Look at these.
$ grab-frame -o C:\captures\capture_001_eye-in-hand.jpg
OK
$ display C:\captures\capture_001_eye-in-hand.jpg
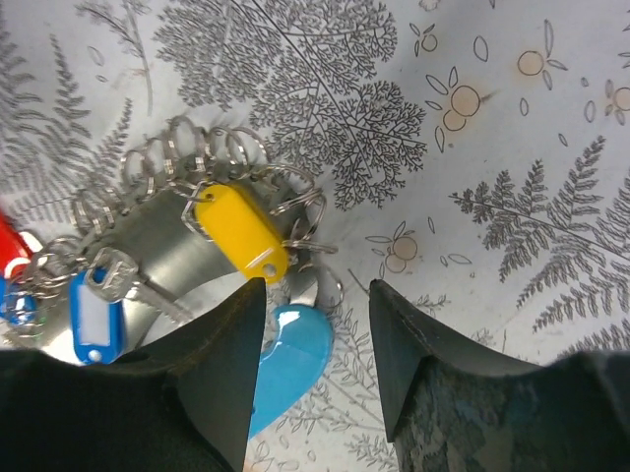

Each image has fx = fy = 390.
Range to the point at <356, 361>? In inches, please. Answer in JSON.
{"answer_in": 6.8}

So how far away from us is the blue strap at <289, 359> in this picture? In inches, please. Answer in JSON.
{"answer_in": 6.7}

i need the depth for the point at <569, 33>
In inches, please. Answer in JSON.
{"answer_in": 5.0}

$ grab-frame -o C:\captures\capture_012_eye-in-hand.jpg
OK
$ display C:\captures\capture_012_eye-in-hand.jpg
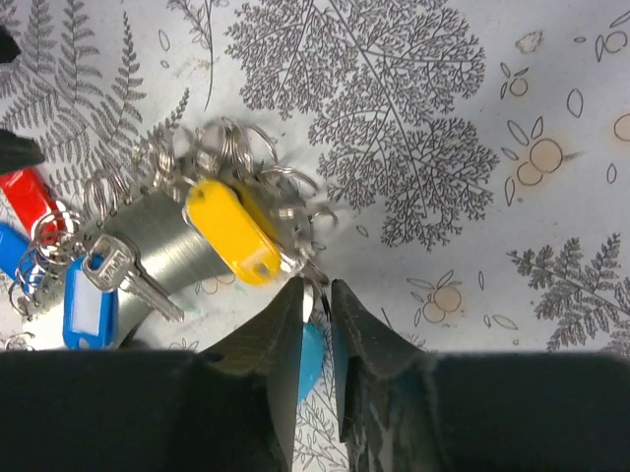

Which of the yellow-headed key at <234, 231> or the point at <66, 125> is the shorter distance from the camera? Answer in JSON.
{"answer": "yellow-headed key at <234, 231>"}

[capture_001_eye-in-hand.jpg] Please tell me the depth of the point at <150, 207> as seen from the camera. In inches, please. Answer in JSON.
{"answer_in": 6.9}

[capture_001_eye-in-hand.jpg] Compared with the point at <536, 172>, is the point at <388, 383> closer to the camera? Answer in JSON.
{"answer": true}

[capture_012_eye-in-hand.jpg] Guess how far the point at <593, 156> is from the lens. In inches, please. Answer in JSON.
{"answer_in": 4.8}

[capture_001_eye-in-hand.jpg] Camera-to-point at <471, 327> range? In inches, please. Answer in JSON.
{"answer_in": 6.3}

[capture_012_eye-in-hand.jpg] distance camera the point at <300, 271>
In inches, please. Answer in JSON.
{"answer_in": 6.1}

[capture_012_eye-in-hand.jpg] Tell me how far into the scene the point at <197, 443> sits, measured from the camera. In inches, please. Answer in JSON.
{"answer_in": 1.4}

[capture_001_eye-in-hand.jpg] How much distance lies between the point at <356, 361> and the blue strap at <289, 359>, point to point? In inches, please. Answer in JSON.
{"answer_in": 1.2}

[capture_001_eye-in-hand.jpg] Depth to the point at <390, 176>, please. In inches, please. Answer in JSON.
{"answer_in": 5.9}

